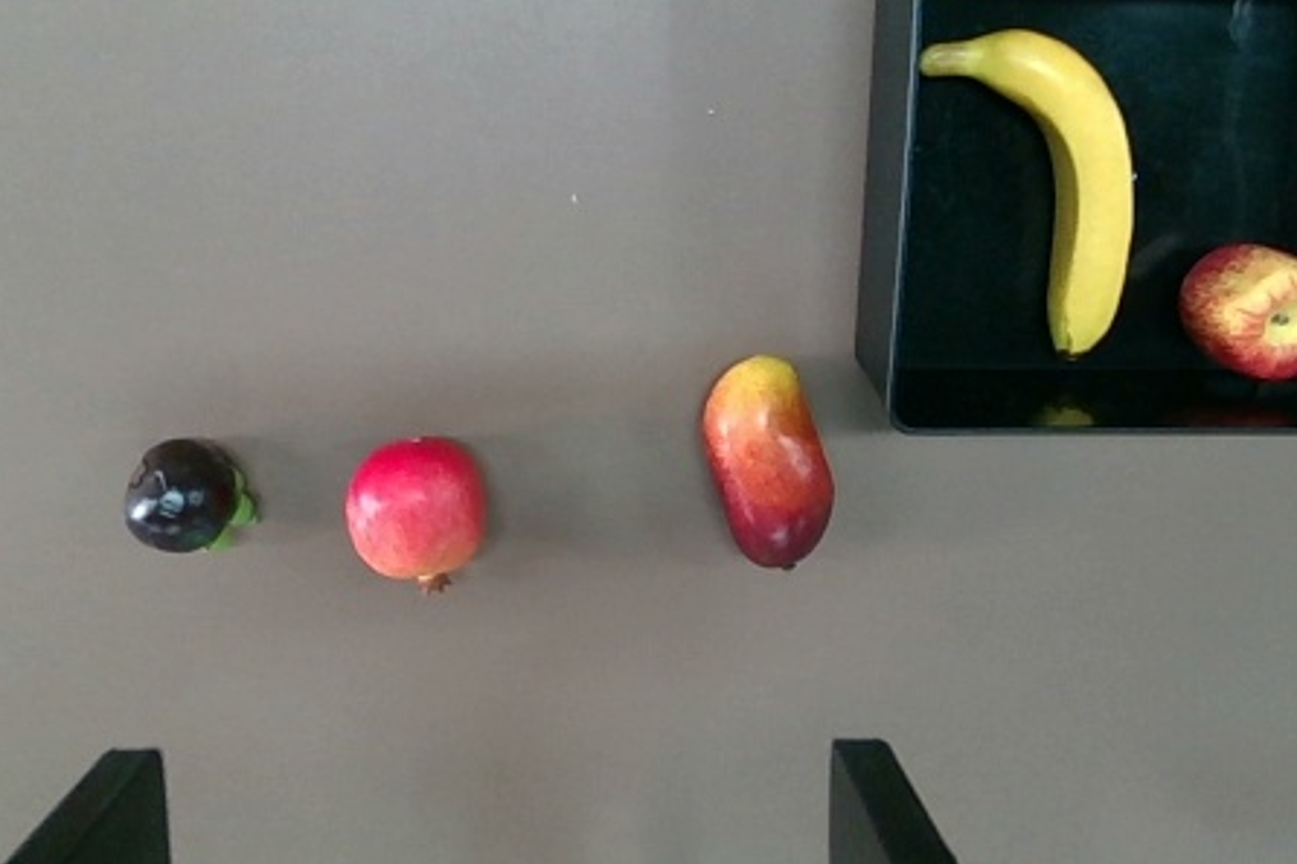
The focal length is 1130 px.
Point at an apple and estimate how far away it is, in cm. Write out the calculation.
Position in the image: (1260, 309)
Opposite edges: (1240, 370), (1279, 252)
Apparent size = √((1279 − 1240)² + (370 − 252)²) = 124 px
True size ≈ 6.6 cm
Distance = focal length × true size ÷ apparent size = 1130 × 6.6 ÷ 124 = 60.1 cm
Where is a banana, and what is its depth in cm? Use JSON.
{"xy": [1028, 68], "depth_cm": 58.3}
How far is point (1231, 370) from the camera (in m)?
0.62
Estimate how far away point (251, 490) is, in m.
0.66
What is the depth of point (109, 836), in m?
0.13
